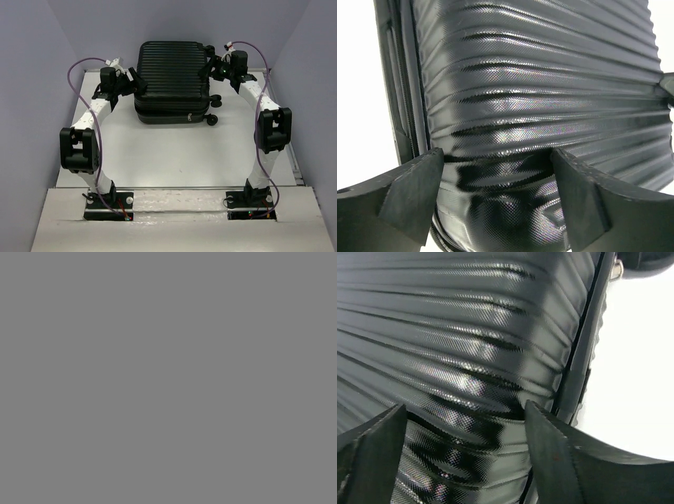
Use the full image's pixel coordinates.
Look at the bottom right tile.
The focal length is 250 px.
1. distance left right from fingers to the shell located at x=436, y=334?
left: 19 millimetres
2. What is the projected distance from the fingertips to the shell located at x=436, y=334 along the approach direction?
38 millimetres
